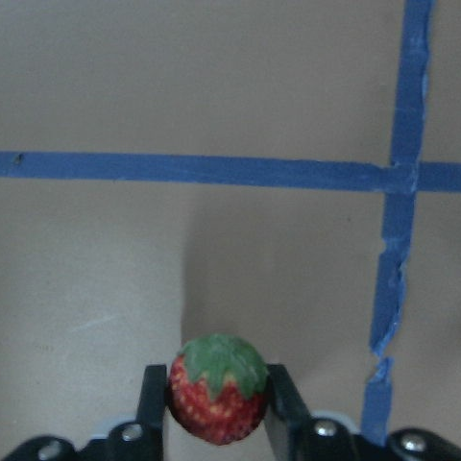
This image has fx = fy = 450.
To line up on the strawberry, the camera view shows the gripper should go up.
